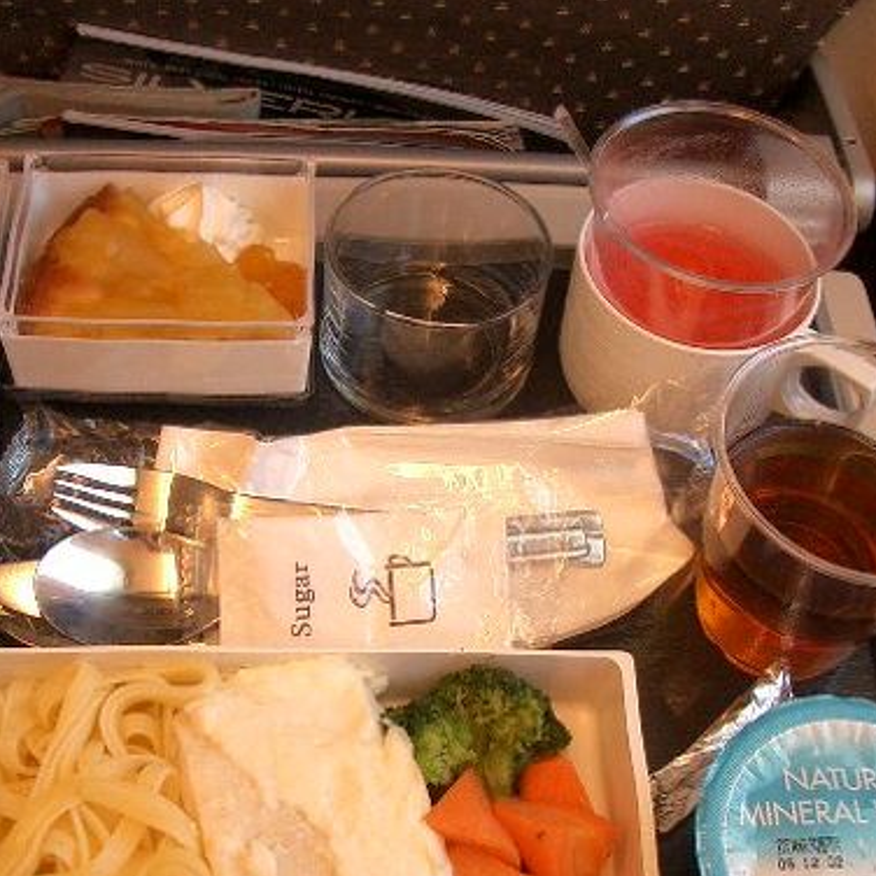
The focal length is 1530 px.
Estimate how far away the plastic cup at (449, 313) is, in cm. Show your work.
Edge pixels: (435, 171), (435, 422)
Real size ≈ 8.0 cm
Size in the image = 422 - 171 = 251 px
Depth = focal length × real size / size in the image = 1530 × 8.0 / 251 = 48.8 cm
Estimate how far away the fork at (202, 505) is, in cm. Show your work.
Edge pixels: (50, 491), (602, 556)
Real size ≈ 16.8 cm
Size in the image = √((602 - 50)² + (556 - 491)²) = 556 px
Depth = focal length × real size / size in the image = 1530 × 16.8 / 556 = 46.2 cm
